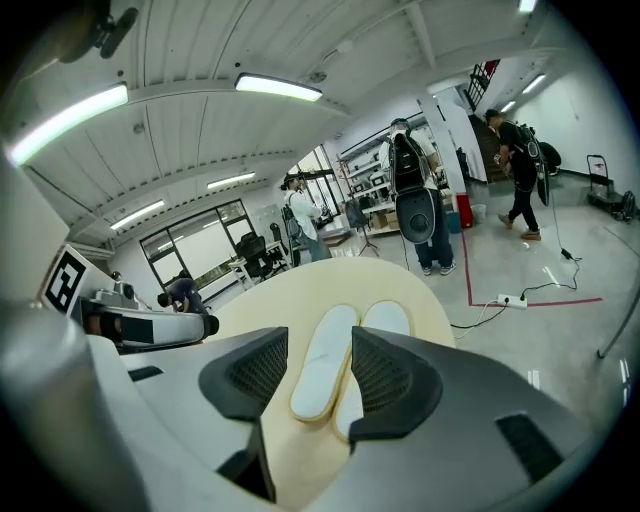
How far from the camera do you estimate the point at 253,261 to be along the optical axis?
2664 millimetres

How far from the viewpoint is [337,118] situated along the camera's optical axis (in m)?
2.780

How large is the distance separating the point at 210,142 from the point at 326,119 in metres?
2.510

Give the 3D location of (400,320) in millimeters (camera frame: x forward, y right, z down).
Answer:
(258, 160, 130)

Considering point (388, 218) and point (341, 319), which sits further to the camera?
point (388, 218)

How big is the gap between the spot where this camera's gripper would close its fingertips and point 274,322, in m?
0.422

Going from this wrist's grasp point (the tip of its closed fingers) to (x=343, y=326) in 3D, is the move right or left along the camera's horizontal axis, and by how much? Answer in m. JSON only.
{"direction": "right", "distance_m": 0.065}

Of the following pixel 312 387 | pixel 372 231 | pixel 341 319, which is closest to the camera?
pixel 312 387

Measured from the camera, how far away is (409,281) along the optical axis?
37.8 cm

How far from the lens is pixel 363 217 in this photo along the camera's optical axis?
7.383 ft

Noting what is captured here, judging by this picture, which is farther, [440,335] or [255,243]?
[255,243]

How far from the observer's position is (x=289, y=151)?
3853 mm

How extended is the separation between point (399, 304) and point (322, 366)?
8.24 inches

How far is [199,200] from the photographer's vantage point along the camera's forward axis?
12.352 feet

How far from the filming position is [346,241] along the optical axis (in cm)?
384.8

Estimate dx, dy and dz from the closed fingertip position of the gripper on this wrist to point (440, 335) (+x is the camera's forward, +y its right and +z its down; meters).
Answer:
(0.098, 0.225, 0.093)

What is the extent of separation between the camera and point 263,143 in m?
2.878

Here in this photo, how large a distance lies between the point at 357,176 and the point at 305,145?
6.318 feet

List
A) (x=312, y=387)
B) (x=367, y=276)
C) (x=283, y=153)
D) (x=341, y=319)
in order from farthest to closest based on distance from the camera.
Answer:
(x=283, y=153) > (x=367, y=276) > (x=341, y=319) > (x=312, y=387)

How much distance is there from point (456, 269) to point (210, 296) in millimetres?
5628

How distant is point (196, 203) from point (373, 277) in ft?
17.237

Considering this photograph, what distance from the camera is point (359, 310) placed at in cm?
35.8

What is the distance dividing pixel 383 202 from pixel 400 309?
121.99 inches

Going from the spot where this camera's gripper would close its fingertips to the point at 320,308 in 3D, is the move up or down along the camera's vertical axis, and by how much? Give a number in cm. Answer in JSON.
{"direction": "down", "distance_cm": 11.5}

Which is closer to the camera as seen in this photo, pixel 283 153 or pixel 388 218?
pixel 388 218

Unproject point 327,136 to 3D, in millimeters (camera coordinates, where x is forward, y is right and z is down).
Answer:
(3234, 248, -2922)

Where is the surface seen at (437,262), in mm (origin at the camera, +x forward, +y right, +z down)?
(1512, 1414, 109)
